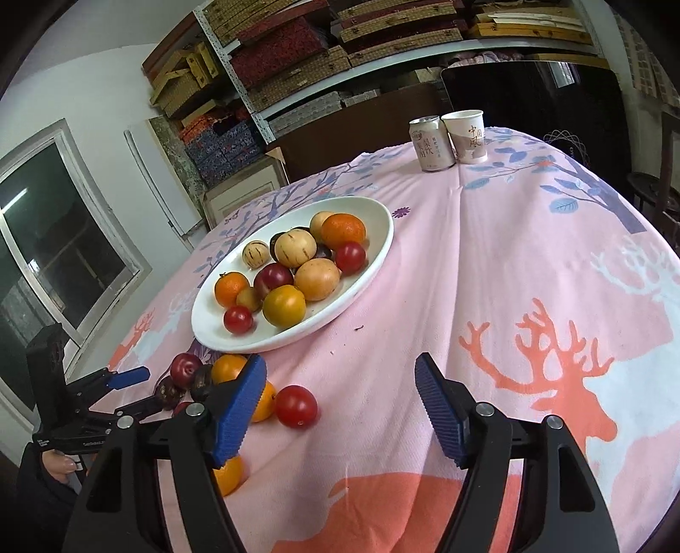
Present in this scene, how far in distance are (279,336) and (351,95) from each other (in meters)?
1.326

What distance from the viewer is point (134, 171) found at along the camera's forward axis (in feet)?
3.429

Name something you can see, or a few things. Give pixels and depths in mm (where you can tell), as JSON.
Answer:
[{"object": "white oval plate", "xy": [374, 255]}, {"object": "red tomato", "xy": [296, 406], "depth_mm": 151}, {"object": "paper cup", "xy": [466, 136], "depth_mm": 324}, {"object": "drink can", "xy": [429, 145], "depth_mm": 360}]

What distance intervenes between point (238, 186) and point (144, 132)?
779mm

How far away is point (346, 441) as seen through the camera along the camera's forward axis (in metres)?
0.137

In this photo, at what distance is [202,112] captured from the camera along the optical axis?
1.206m

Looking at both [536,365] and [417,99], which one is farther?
[417,99]

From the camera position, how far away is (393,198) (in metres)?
0.366

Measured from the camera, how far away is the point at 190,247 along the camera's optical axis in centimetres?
143.8

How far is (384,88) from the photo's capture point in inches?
38.85

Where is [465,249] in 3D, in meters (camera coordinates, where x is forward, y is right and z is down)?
(0.216, 0.112, -0.037)

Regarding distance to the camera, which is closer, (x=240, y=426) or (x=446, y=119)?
(x=240, y=426)

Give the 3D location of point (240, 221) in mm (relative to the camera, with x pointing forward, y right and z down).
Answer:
(637, -266, -179)

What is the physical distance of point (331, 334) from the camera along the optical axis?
211mm

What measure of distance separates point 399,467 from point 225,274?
0.266 meters

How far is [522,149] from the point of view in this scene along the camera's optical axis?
311 millimetres

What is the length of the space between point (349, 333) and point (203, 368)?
14.5 cm

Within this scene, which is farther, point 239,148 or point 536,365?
point 239,148
